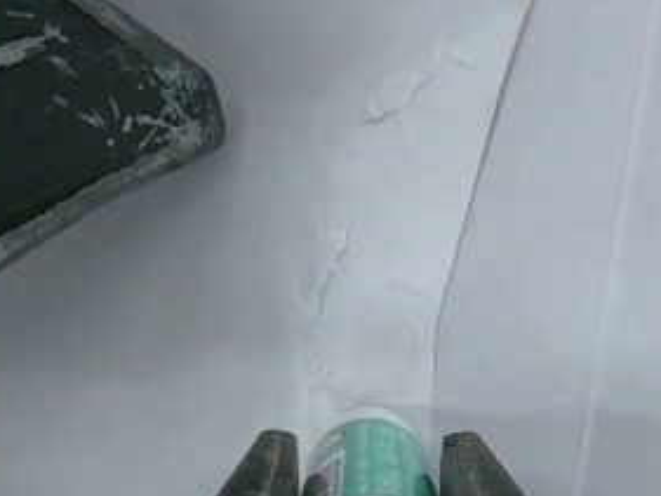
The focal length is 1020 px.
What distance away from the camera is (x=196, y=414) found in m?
0.178

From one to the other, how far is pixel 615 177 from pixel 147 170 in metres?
0.077

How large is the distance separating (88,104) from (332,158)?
0.044 m

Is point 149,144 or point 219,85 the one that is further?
point 219,85

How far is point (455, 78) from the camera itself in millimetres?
176

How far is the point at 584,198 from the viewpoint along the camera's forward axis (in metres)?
0.173

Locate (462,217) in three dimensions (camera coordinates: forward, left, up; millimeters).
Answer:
(175, -23, 5)

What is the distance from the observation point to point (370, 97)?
0.581ft

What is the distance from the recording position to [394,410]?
175 millimetres

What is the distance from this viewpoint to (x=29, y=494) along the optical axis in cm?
18.0

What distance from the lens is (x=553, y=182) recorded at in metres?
0.174

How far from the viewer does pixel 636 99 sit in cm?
17.3

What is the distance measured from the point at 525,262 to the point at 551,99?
28 mm

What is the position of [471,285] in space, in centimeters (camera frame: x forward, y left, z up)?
(17.4, -2.4, -0.7)

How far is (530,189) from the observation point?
0.174 m

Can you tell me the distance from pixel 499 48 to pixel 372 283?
45mm

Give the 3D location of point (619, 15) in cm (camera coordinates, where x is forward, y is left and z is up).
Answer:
(17.4, -4.9, 3.9)

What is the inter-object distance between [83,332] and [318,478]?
0.066m
